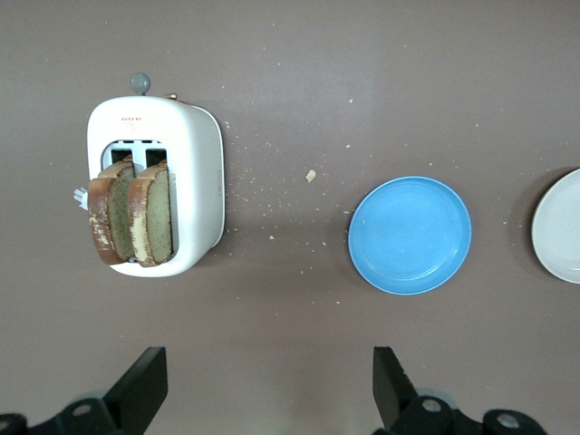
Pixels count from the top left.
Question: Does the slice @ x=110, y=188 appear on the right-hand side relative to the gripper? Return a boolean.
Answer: false

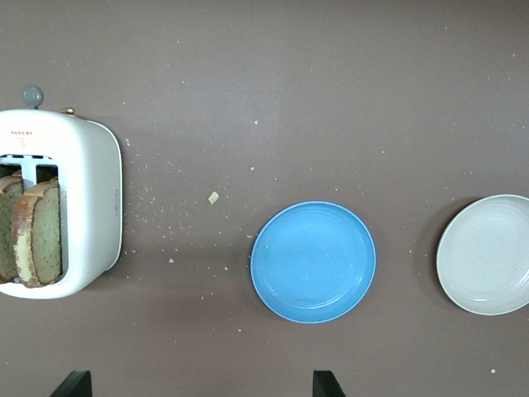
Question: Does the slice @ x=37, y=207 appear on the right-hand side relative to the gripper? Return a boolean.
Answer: false

